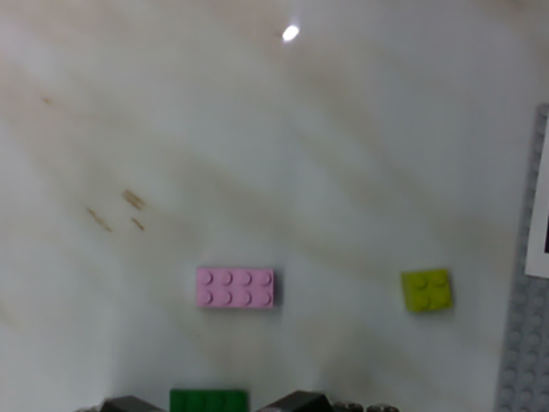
(1) So how far is the green brick located at (199,406) from the pink brick located at (231,287)? (Unit: centimeters)
Solution: 5.1 cm
(2) What is the longest measurement of the pink brick located at (231,287)? (Unit: centimeters)
Solution: 3.2 cm
(3) How wide is the pink brick located at (231,287), for grasping purposes? (Unit: centimeters)
Solution: 1.6 cm
(4) Find the distance between the pink brick located at (231,287) and the camera. (Unit: centimeters)
Solution: 24.7 cm
